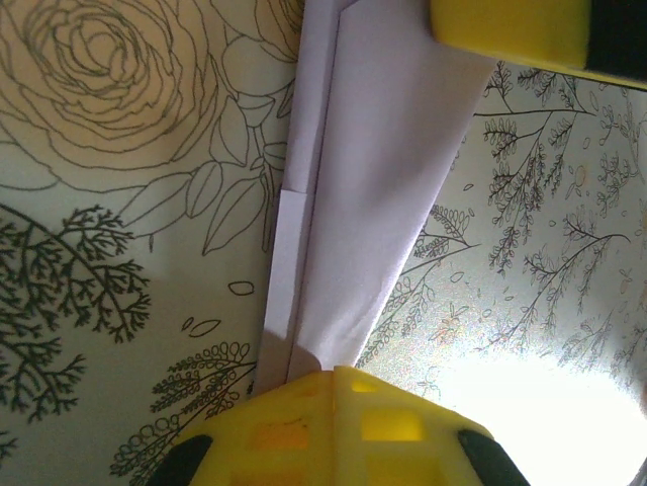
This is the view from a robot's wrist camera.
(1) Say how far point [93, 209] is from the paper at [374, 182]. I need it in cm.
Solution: Around 5.7 cm.
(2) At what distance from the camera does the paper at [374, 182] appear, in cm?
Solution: Around 9.1 cm.
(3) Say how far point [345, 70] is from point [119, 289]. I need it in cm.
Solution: Around 6.1 cm.
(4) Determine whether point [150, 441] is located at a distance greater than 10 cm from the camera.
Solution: No.
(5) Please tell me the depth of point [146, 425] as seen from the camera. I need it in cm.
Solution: Around 7.1 cm.
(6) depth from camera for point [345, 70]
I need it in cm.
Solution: Around 8.3 cm.
